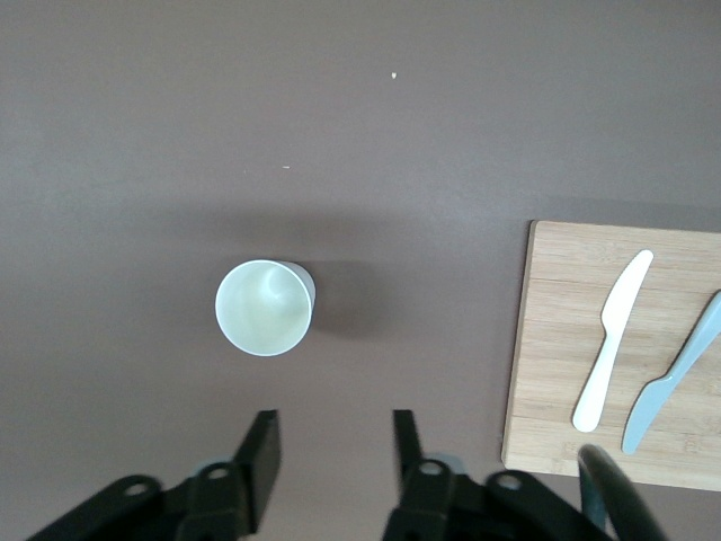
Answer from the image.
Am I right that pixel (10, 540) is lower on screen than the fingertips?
yes
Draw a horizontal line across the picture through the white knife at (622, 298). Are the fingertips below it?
yes
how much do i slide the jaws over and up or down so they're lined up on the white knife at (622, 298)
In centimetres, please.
24.1 right / 1.2 up
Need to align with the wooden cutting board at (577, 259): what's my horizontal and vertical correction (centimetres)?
20.1 right / 4.5 up
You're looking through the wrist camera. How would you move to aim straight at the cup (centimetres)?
7.7 left / 0.7 up
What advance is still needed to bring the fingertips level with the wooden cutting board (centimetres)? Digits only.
22.2
